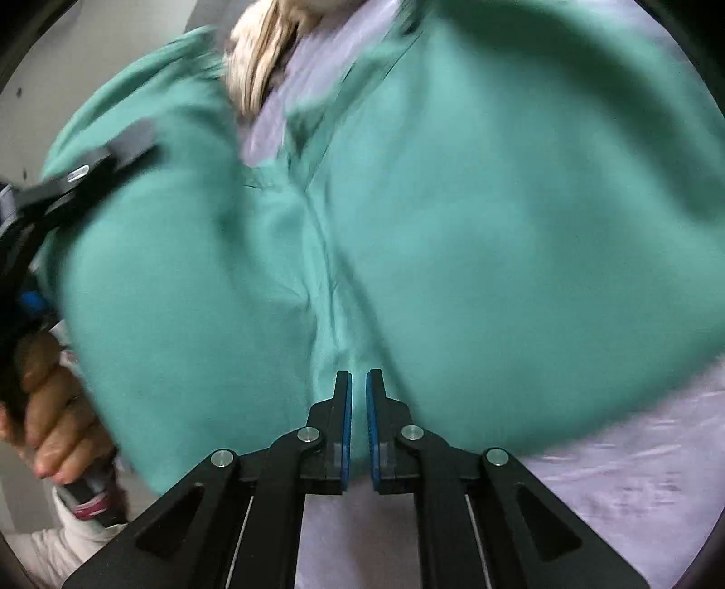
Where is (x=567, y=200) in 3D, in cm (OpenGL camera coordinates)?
(9.0, 4.6, -8.8)

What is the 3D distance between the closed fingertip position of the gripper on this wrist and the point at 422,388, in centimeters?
3.3

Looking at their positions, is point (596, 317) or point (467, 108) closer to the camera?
point (596, 317)

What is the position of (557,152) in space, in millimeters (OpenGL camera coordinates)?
(91, 70, -87)

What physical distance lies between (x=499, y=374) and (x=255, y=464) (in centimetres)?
10.5

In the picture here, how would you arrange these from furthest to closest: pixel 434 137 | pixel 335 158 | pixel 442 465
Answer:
1. pixel 335 158
2. pixel 434 137
3. pixel 442 465

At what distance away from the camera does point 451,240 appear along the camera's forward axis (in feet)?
0.440

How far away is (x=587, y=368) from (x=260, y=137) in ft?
2.041

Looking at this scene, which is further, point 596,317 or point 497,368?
point 497,368

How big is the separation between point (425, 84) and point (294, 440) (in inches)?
8.30

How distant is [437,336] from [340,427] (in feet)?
0.238

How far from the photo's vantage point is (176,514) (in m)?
0.046

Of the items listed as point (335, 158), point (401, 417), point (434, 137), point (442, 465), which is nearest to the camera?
point (442, 465)

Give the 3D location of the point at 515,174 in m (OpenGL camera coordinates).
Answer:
(0.075, 0.064, -0.106)

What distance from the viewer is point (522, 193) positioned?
0.345ft

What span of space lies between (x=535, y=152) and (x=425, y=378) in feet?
0.411

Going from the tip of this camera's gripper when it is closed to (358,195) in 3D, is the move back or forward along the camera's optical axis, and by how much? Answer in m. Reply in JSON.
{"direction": "forward", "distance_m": 0.057}

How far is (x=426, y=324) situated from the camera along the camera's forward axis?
5.53 inches

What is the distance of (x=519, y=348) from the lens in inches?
4.19

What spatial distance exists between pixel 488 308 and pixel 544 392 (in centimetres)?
4.7

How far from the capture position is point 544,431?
0.304 feet

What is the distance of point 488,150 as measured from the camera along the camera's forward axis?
0.116 meters

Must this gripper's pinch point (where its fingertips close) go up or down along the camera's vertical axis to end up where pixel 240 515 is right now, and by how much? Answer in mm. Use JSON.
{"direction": "down", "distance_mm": 23}

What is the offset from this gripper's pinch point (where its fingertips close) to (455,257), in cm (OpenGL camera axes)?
(4.8, 6.2, -0.4)

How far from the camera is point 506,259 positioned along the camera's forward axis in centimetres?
11.3

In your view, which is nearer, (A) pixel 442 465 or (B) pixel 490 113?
(A) pixel 442 465

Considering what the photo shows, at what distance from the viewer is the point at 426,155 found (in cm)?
14.5
